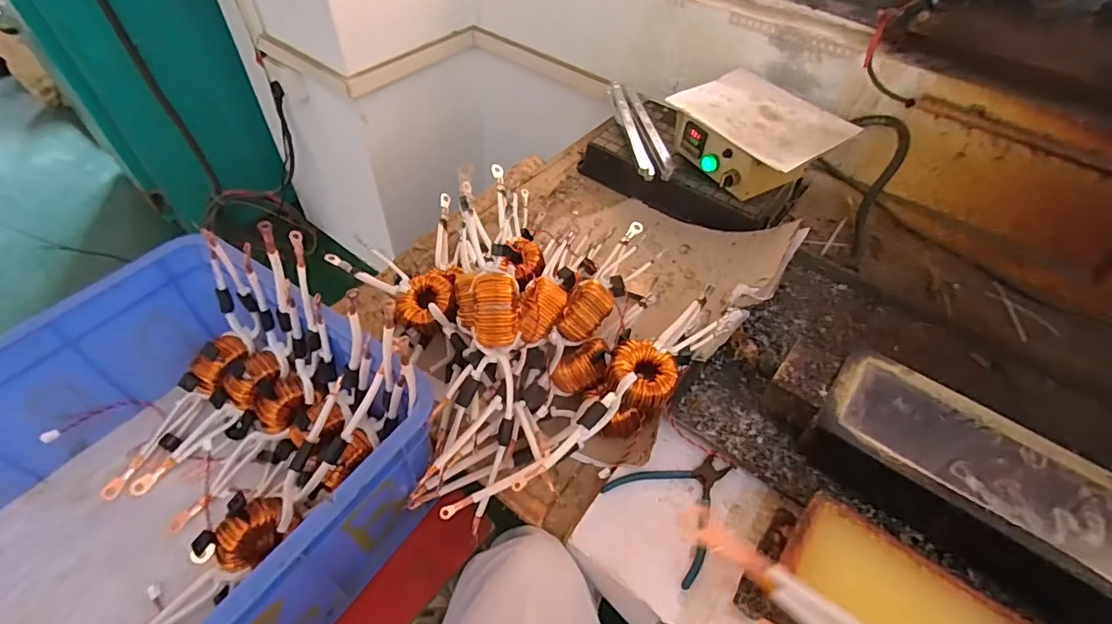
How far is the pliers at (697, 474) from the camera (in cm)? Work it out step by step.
Edge pixels: (605, 483), (691, 586)
Physical size across the line of sight ≈ 15.0 cm
Apparent size = √((691 − 605)² + (586 − 483)²) = 134 px
Focal length ≈ 520 px
Depth = focal length × physical size ÷ apparent size = 520 × 15.0 ÷ 134 = 58.2 cm
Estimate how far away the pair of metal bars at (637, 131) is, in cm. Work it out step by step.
Edge pixels: (621, 84), (662, 180)
Physical size across the line of sight ≈ 19.4 cm
Apparent size = √((662 − 621)² + (180 − 84)²) = 104 px
Depth = focal length × physical size ÷ apparent size = 520 × 19.4 ÷ 104 = 97.0 cm
